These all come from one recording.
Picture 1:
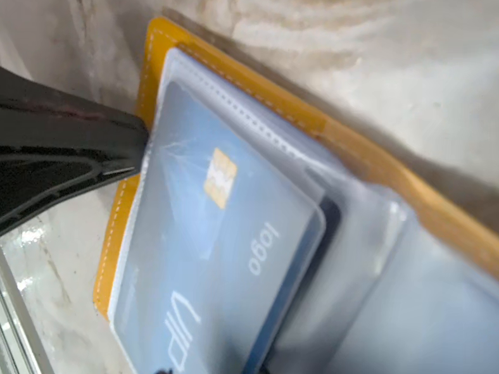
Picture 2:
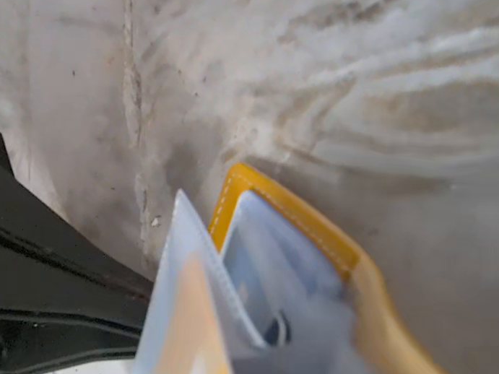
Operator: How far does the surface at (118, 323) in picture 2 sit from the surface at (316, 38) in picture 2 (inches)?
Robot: approx. 3.3 inches
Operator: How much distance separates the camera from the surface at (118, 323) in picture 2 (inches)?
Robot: approx. 5.0 inches
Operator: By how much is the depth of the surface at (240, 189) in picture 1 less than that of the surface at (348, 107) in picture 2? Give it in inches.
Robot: 1.4 inches
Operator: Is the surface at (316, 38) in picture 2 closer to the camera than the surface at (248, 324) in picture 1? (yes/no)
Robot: no
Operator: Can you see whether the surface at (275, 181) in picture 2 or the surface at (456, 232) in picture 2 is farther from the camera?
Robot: the surface at (275, 181) in picture 2
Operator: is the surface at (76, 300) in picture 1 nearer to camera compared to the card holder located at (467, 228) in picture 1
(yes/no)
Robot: no
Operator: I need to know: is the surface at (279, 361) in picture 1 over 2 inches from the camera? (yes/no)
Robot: yes
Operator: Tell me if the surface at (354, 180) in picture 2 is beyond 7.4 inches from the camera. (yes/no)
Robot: no
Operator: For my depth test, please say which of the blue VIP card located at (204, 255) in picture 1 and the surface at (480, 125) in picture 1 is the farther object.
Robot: the blue VIP card located at (204, 255) in picture 1
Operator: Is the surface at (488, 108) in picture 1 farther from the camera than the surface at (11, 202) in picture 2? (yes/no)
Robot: no
